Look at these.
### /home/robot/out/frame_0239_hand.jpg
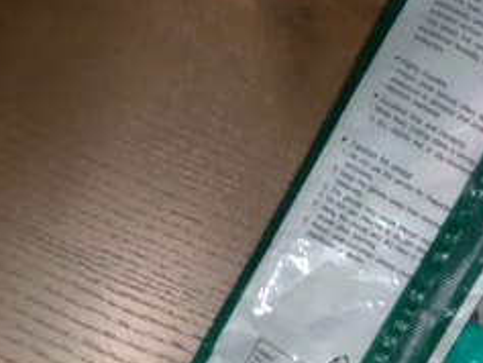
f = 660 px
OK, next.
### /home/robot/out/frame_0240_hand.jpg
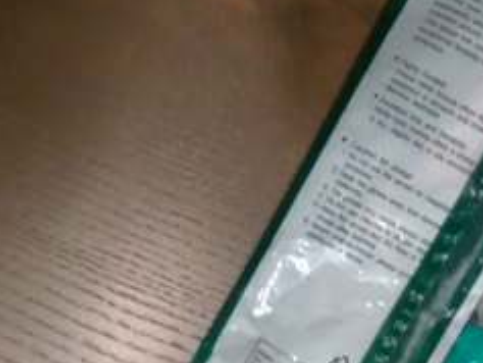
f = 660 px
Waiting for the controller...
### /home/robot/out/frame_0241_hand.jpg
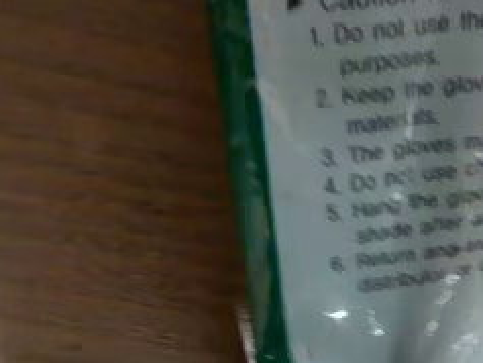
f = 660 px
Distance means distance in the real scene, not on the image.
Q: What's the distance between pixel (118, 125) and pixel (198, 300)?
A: 26 millimeters
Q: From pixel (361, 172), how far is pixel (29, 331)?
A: 49 millimeters
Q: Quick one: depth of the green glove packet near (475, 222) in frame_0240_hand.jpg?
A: 226 millimeters
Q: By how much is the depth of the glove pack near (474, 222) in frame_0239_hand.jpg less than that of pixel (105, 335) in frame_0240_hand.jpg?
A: 35 millimeters
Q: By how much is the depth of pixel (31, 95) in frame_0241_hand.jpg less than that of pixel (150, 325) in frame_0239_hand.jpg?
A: 170 millimeters
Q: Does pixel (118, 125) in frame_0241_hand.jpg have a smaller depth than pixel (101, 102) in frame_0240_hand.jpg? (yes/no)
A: yes
